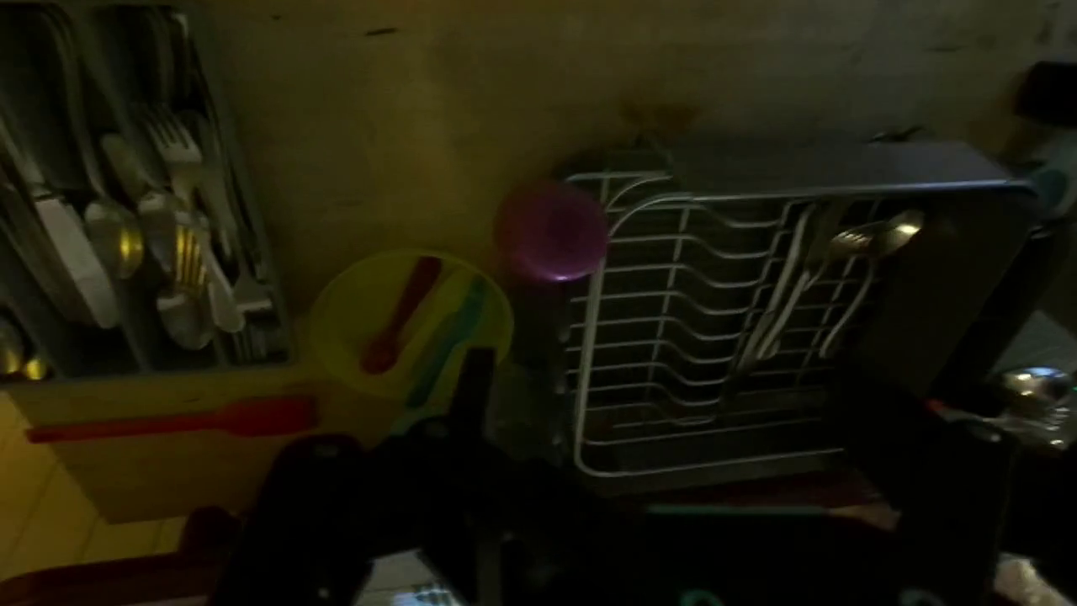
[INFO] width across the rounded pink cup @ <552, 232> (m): 0.08
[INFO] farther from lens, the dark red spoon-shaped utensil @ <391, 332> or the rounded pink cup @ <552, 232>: dark red spoon-shaped utensil
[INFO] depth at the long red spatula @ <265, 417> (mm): 630
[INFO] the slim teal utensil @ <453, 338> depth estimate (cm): 60
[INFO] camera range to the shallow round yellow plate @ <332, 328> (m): 0.57
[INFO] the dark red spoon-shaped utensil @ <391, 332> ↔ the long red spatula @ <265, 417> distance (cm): 17
